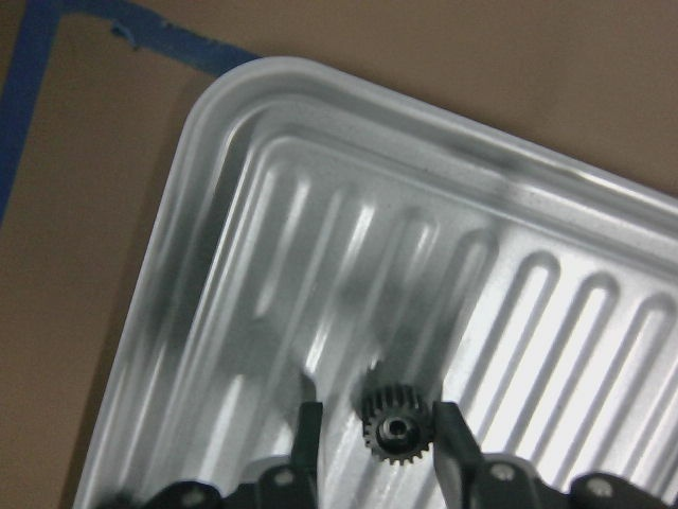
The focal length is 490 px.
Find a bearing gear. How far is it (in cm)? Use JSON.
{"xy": [396, 418], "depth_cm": 14.7}
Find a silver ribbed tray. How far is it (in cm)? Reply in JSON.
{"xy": [352, 230], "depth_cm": 14.7}
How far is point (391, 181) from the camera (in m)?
0.14
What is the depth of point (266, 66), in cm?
12.8
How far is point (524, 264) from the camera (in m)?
0.15
